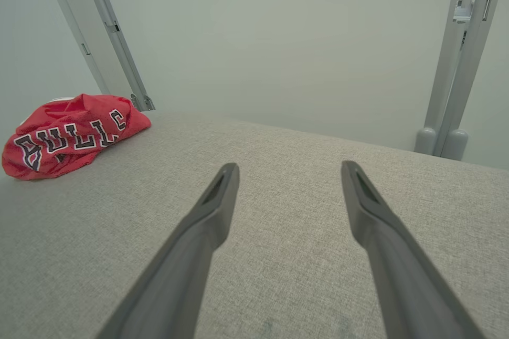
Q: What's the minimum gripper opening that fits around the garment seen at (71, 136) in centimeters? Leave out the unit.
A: 10
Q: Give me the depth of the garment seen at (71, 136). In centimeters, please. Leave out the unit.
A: 33
